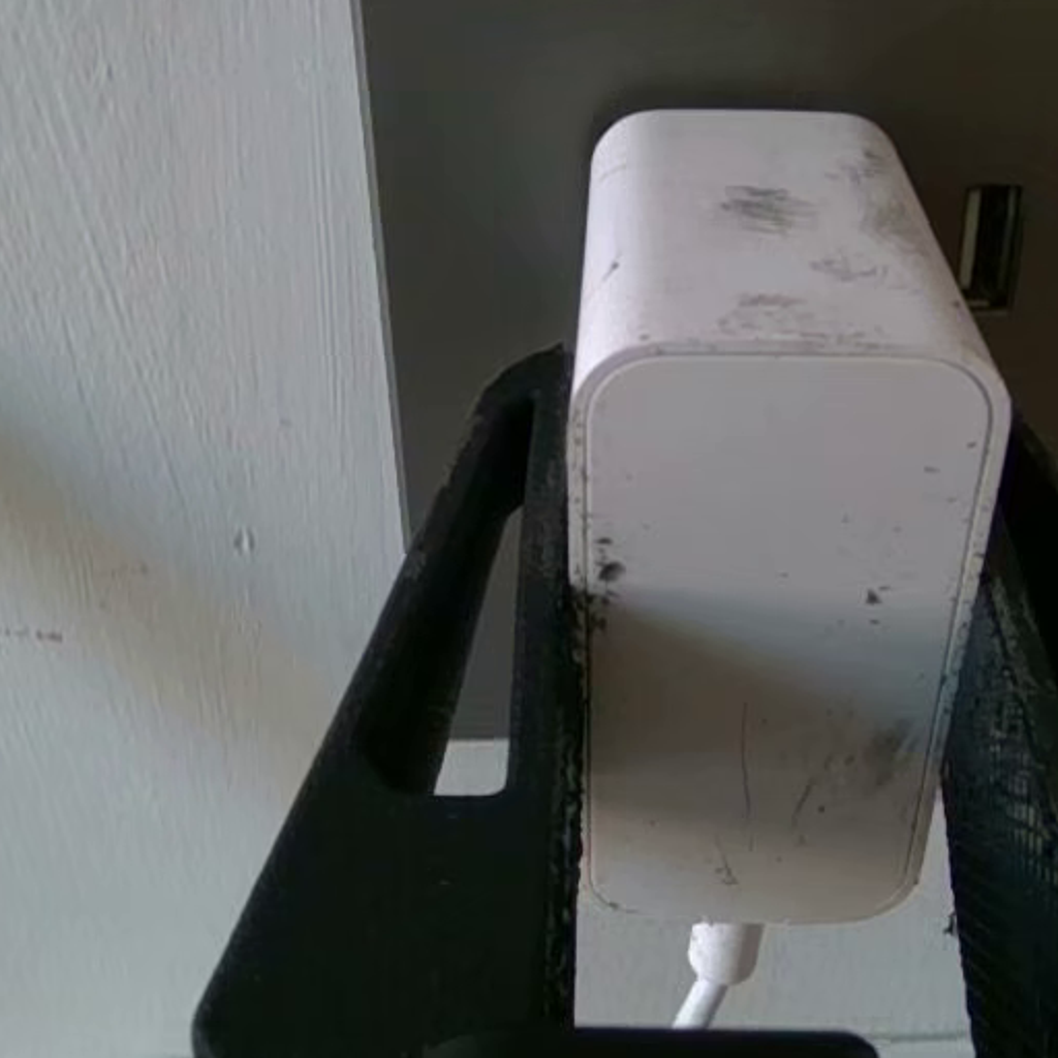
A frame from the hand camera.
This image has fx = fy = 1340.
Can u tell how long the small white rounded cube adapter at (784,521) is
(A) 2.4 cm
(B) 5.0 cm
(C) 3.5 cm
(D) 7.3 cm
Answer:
(D) 7.3 cm
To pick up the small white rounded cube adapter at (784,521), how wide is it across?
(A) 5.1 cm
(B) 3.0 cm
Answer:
(B) 3.0 cm
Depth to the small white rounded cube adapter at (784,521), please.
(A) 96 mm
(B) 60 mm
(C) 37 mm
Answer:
(A) 96 mm
